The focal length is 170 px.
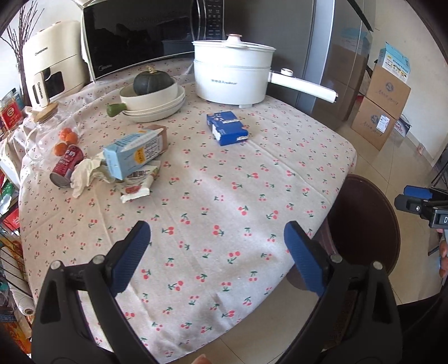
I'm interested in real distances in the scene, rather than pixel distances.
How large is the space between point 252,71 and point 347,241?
0.56m

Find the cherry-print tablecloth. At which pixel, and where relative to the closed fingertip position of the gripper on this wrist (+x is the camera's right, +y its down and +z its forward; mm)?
(224,202), offset (11, 2, 112)

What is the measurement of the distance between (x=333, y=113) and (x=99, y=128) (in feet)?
3.25

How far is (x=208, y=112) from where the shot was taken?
1.353 ft

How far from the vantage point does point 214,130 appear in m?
0.33

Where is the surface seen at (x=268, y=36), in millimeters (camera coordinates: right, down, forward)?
(201, -540, 480)

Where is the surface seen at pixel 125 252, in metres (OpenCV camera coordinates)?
(-0.046, 0.038, 0.072)

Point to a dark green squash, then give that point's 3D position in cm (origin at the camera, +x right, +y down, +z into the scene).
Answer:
(152,81), at (-14.9, -22.0, 33.8)

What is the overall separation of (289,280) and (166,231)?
42.5 centimetres

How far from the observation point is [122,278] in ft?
0.21

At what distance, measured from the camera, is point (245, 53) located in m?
0.32

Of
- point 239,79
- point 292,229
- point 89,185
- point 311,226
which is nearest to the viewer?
point 292,229

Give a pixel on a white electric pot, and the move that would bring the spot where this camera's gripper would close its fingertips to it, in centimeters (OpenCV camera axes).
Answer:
[233,75], offset (4.2, -27.9, 23.5)

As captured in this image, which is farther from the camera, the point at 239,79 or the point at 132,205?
the point at 239,79

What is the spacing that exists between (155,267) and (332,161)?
37.2 centimetres

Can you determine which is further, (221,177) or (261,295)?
(221,177)

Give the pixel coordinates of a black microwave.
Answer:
(139, 30)

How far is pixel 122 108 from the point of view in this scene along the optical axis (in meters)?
0.33

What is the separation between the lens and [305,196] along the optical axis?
0.793ft

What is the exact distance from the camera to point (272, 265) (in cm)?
17.8

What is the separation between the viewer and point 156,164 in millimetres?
290
